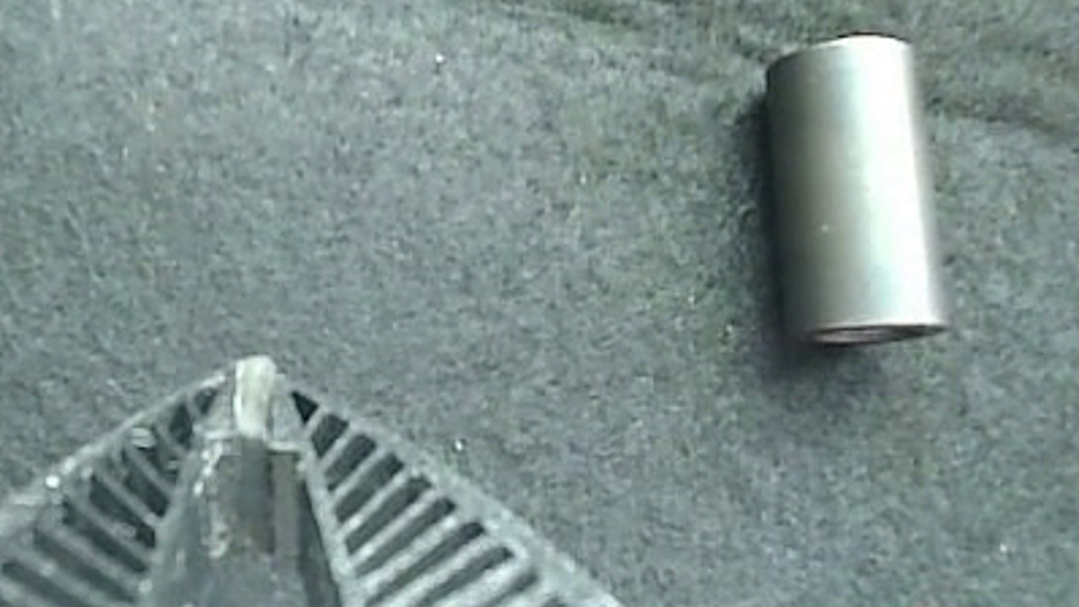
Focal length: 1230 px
1. What size is the dark sleeve along its longest edge in centimeters?
3.3 cm
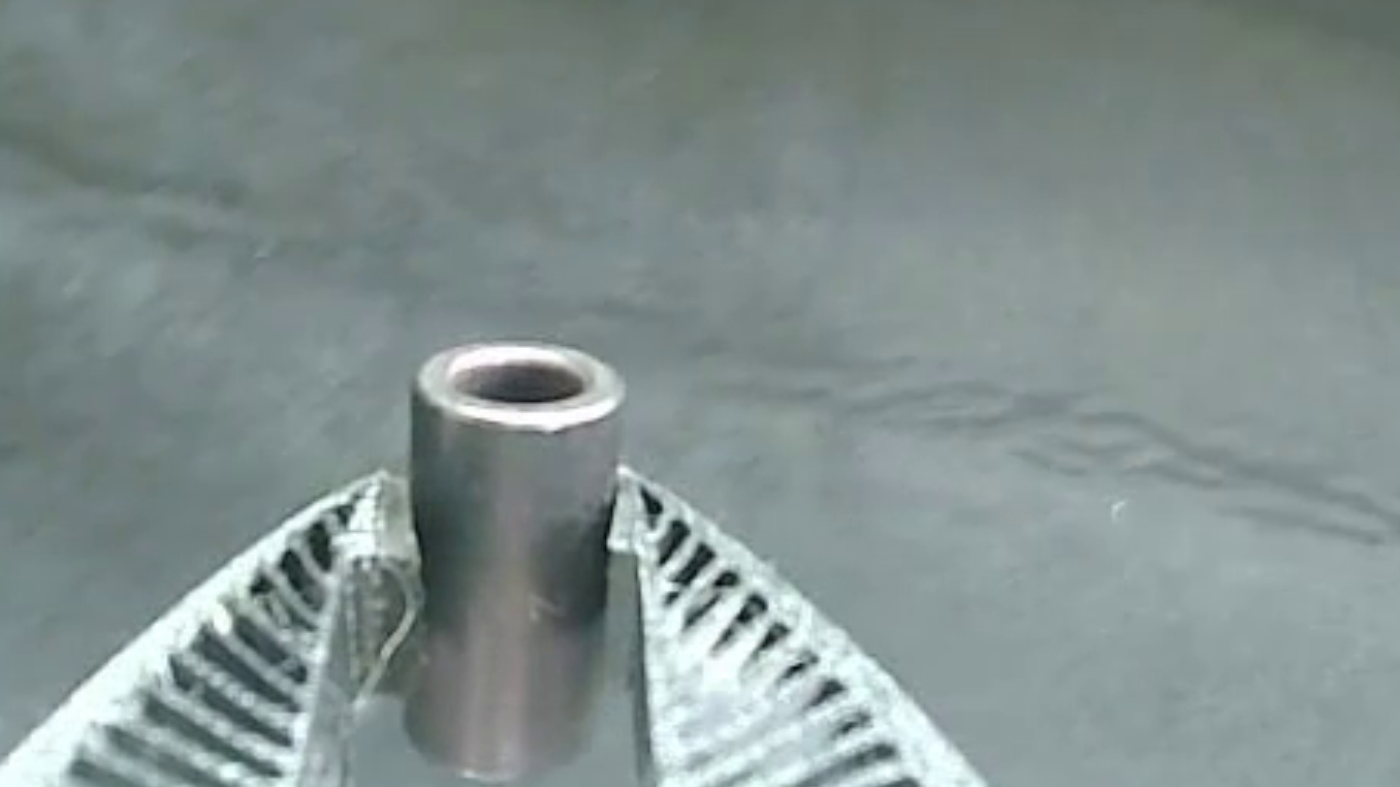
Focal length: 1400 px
2. What size is the sleeve along its longest edge in centimeters?
4.0 cm
